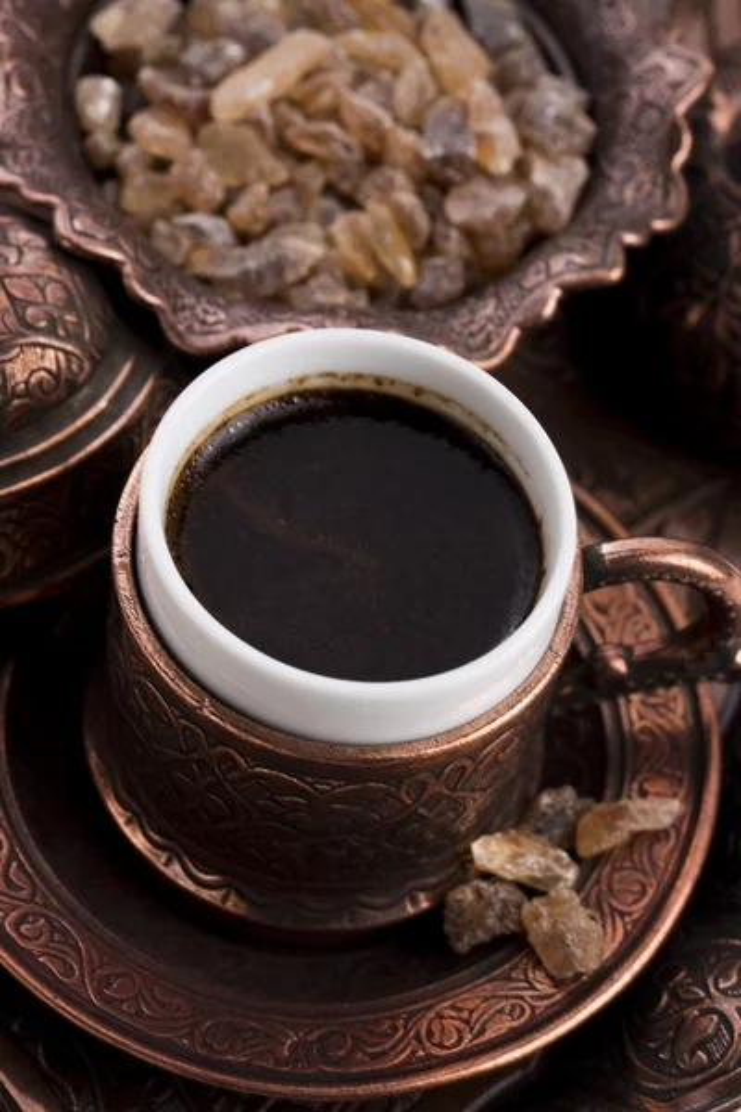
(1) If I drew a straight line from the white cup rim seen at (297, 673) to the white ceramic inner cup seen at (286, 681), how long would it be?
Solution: 2 mm.
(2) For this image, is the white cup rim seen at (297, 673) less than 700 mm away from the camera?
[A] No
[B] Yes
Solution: B
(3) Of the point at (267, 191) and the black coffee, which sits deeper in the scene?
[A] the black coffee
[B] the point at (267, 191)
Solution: B
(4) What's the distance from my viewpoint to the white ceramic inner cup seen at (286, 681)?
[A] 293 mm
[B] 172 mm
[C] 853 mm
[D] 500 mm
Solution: A
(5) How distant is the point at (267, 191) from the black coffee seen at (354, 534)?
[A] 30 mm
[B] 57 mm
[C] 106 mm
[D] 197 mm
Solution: C
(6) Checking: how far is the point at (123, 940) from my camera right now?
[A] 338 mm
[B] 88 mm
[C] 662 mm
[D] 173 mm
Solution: A
